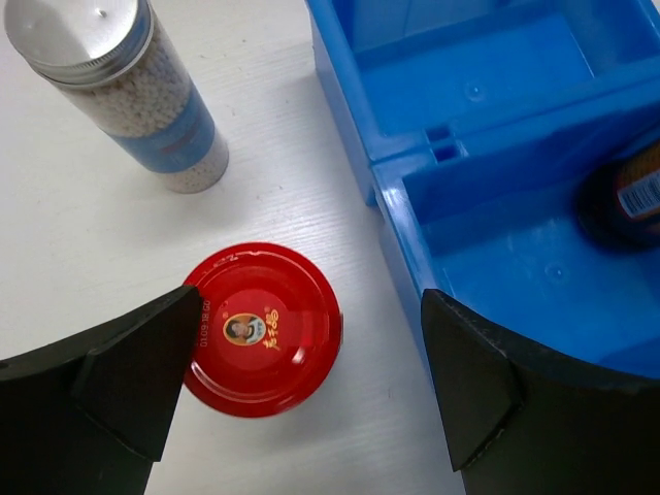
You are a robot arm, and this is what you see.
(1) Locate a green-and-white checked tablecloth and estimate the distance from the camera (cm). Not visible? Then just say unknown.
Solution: unknown
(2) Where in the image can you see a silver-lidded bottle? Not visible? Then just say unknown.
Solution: (124, 97)
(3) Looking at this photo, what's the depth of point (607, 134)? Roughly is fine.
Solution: 22 cm.
